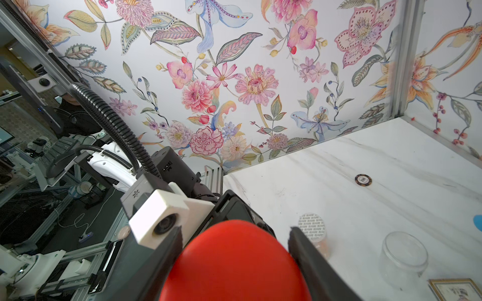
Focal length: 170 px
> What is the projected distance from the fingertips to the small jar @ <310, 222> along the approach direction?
Approximately 0.194 m
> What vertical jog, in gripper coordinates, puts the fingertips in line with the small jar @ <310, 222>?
Down by 0.215 m
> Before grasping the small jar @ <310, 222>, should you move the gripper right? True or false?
True
